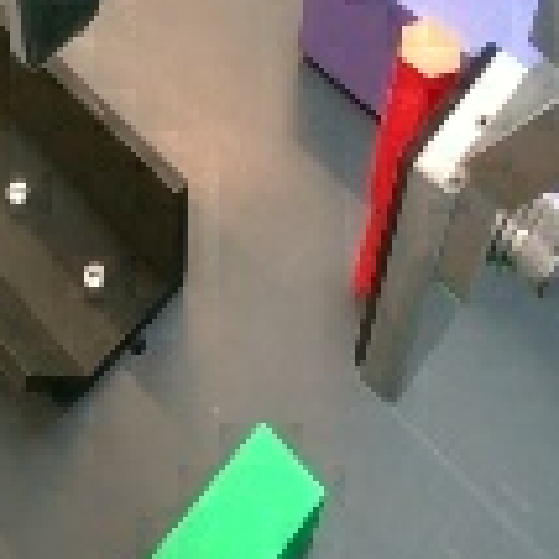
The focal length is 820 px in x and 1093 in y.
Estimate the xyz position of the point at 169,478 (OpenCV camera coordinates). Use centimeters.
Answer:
(-4.2, 5.8, 31.1)

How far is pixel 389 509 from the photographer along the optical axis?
316 mm

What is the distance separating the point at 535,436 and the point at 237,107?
0.583 ft

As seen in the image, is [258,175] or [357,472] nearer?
[357,472]

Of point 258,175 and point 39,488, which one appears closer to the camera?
point 39,488

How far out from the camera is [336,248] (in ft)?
1.22

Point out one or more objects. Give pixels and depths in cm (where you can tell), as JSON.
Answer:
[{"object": "fixture", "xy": [33, 237], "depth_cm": 34.7}, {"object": "thin red peg", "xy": [394, 169]}]

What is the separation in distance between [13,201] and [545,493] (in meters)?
0.24

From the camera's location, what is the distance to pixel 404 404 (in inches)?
13.32

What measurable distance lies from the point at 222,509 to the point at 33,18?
6.16 inches

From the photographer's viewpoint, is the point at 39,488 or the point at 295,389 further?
the point at 295,389

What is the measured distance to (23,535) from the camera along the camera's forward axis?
0.959 feet

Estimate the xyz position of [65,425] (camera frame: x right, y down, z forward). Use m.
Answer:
(-0.085, 0.044, 0.316)

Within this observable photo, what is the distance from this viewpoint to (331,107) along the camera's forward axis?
0.41m

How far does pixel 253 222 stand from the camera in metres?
0.37

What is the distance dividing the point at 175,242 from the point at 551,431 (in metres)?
0.16

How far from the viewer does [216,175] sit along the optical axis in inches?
15.12

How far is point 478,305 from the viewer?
366 millimetres
